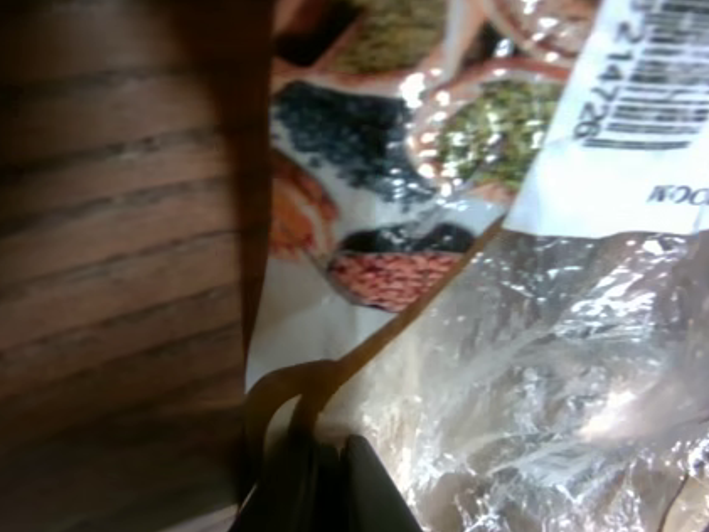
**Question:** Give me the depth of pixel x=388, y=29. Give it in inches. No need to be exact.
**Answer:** around 3 inches

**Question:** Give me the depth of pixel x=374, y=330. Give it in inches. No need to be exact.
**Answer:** around 4 inches

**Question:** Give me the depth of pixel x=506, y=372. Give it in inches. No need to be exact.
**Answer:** around 5 inches

